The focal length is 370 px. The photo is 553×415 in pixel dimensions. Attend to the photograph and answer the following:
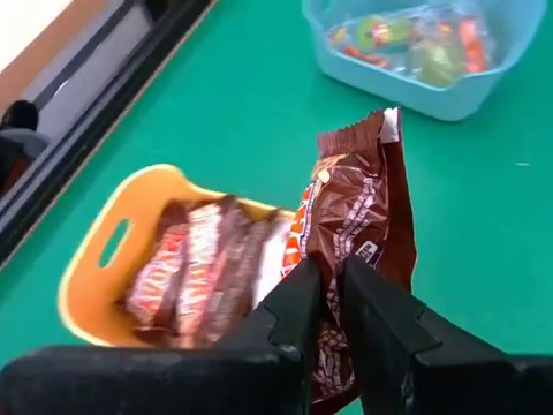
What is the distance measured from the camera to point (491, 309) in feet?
0.72

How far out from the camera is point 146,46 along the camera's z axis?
350mm

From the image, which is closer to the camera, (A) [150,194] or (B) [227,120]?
(A) [150,194]

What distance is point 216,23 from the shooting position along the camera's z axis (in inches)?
14.79

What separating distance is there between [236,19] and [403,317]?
37.7 centimetres

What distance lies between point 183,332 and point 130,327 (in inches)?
1.77

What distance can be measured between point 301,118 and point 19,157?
2.442 feet

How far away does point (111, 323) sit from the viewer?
0.21 m

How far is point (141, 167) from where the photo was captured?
0.995 ft

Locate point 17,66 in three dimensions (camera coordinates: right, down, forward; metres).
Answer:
(-0.249, -0.136, 0.362)

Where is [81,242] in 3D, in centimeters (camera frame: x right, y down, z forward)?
(-14.5, 2.6, 27.8)

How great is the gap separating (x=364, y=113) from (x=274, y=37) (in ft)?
0.41

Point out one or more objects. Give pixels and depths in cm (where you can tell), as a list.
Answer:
- brown bar (356,208): 10.6 cm
- orange tray (103,259)

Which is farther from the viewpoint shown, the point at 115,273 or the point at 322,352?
the point at 115,273

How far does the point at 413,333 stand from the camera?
0.204 ft

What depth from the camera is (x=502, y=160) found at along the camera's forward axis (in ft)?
0.87

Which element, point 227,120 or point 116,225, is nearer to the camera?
point 116,225

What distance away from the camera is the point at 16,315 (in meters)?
0.26
